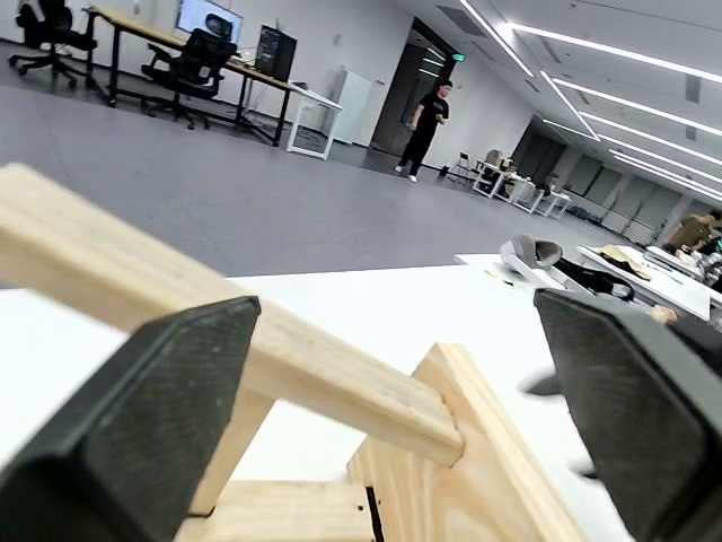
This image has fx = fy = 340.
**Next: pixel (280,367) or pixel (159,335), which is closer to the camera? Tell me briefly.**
I'd say pixel (159,335).

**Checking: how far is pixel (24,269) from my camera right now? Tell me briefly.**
About 8.8 centimetres from the camera.

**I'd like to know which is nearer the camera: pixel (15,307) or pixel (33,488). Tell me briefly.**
Going with pixel (33,488).

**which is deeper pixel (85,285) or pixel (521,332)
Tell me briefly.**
Pixel (521,332) sits farther back.

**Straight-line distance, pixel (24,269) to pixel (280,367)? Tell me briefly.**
Best guess: 7.3 centimetres.

